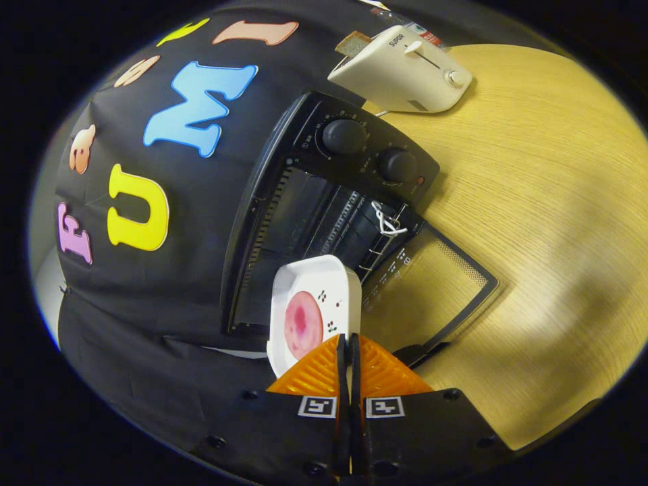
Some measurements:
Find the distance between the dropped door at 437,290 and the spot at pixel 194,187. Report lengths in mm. 702 mm
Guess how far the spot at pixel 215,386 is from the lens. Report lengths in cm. 64.3 cm
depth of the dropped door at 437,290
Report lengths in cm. 20.0 cm
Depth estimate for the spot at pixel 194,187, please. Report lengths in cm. 58.9 cm
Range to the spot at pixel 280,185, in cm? 18.0 cm
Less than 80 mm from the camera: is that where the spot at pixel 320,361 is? No
